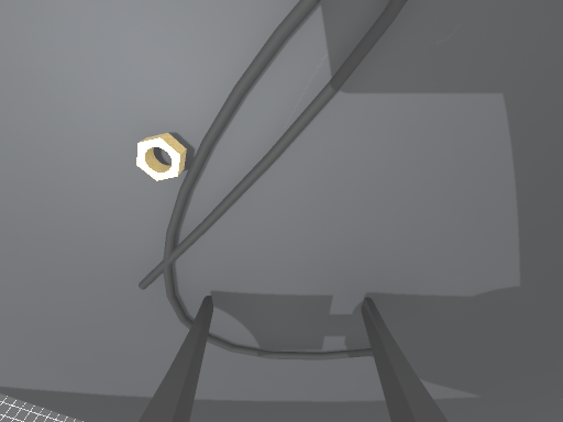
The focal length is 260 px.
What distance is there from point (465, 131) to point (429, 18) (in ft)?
0.12

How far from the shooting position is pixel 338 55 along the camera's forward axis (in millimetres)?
74

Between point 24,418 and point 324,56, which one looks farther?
point 24,418

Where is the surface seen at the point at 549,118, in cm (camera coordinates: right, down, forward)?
(8.6, -3.0, 8.3)

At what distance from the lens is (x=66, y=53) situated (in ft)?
0.24

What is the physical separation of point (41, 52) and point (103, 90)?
0.056 ft

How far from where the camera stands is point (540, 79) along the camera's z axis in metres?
0.08

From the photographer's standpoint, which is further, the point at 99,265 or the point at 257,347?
the point at 257,347

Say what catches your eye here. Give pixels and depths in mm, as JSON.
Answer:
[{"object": "nut", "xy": [154, 164], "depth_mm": 86}]

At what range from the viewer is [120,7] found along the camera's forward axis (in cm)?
6.8

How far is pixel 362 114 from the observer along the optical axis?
3.24 inches

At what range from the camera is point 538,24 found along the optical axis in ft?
0.23

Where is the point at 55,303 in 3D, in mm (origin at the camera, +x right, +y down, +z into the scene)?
(-108, 45, 124)

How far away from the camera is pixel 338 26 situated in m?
0.07

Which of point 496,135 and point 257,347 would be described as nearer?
point 496,135

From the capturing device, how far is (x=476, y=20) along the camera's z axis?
0.07 metres

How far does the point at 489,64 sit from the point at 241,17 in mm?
72
